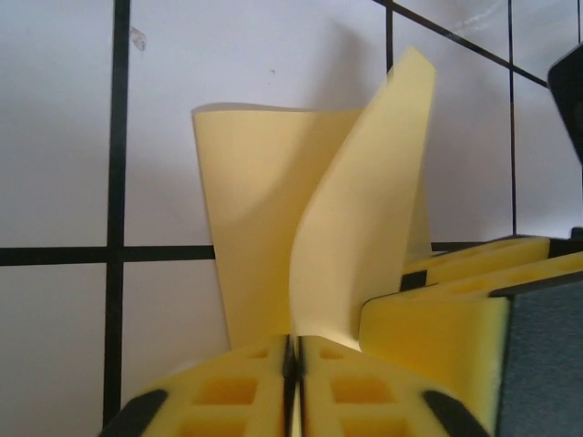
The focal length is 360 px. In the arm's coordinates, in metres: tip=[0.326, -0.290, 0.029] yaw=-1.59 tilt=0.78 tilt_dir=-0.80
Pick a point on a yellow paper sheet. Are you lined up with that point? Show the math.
Yellow paper sheet: pixel (264, 182)
Going straight down, the gripper lands at: (258, 336)
Offset right in the image ≈ 0.001 m
Offset up in the image ≈ 0.047 m
Image right, in the arm's axes = (cos(yaw), sin(yaw)) = (cos(-1.59), sin(-1.59)) = (-0.019, -1.000)
Image up, in the arm's axes = (-sin(yaw), cos(yaw)) = (1.000, -0.019)
Move = offset right × image right + offset up × image up = 0.001 × (-0.019, -1.000) + 0.047 × (1.000, -0.019) = (0.047, -0.002) m
Target = tip + move = (0.326, -0.290) + (0.047, -0.002) = (0.373, -0.292) m
Distance to move = √(0.047² + (-0.002)²) = 0.047 m
Lined up (within 0.02 m)? 0.047 ≥ 0.02, so no
